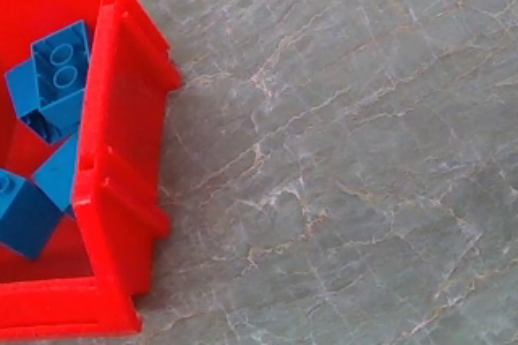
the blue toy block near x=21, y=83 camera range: 35.0 cm
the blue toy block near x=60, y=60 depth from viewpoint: 33.1 cm
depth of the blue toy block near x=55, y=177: 31.2 cm
